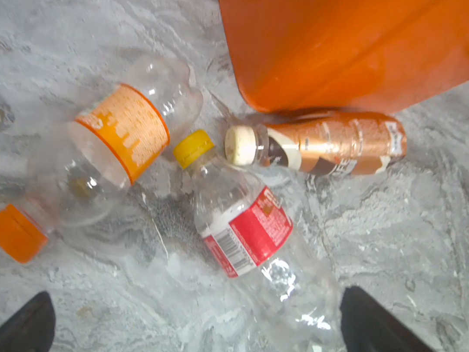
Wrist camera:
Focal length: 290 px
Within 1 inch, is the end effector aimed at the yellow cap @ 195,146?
yes

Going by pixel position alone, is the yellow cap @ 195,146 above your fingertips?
Yes.

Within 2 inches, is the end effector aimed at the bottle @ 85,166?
no

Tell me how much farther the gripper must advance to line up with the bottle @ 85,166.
0.087 metres in the pointing direction.

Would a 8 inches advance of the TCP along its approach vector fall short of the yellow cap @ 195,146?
no

